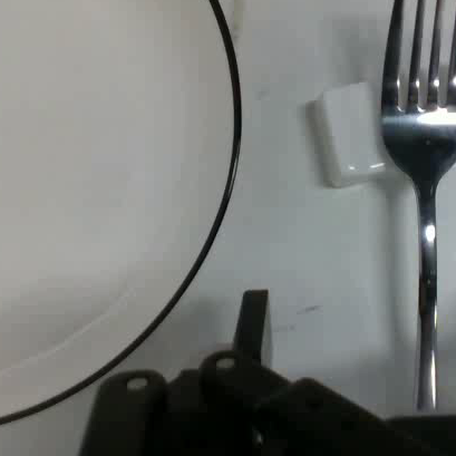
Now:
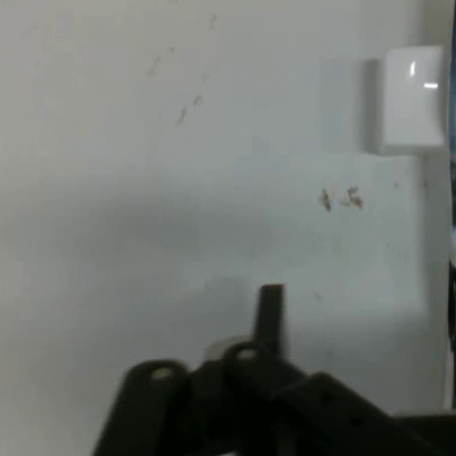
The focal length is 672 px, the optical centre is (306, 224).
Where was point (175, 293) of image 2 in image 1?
out of view
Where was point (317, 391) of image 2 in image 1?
on the gripper
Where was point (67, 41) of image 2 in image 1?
out of view
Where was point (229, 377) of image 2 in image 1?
on the gripper
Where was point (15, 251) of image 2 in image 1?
out of view
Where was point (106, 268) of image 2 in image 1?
out of view
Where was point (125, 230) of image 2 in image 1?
out of view
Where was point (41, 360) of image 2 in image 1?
out of view
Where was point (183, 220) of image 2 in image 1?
out of view
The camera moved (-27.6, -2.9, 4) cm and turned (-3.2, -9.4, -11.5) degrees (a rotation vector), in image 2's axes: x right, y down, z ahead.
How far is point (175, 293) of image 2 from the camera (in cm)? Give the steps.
Match in image 1: out of view, so can't triangulate
Depth by eye ≈ 22.8 cm
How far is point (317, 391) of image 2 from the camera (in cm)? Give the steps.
Match in image 1: it moves with the camera, so can't triangulate
Depth by eye ≈ 11.6 cm
